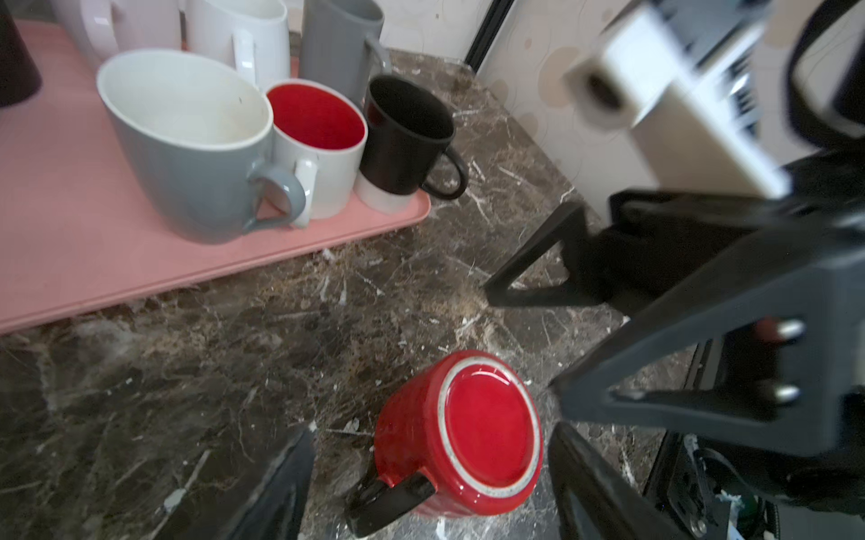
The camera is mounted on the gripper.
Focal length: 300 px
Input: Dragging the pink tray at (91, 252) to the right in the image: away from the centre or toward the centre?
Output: Toward the centre.
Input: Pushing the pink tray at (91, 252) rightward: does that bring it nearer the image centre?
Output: Yes.
